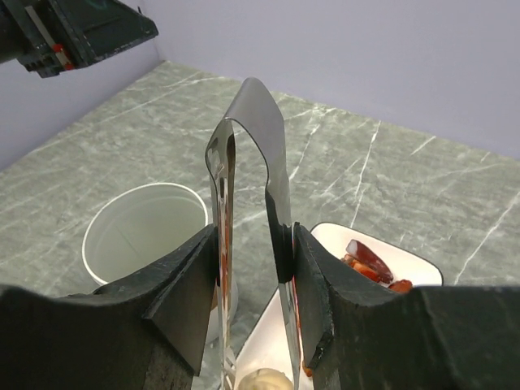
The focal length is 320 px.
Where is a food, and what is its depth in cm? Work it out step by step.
Location: (264, 378)
Endpoints: (242, 379), (288, 379)
Size in pixels = 288 - 242 = 46 px
Actual size ≈ 4.5 cm
Distance from the camera = focal length × actual size / size in pixels = 320 × 4.5 / 46 = 31.3 cm
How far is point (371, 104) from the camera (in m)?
0.556
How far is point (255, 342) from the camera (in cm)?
32.8
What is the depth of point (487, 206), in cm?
42.5
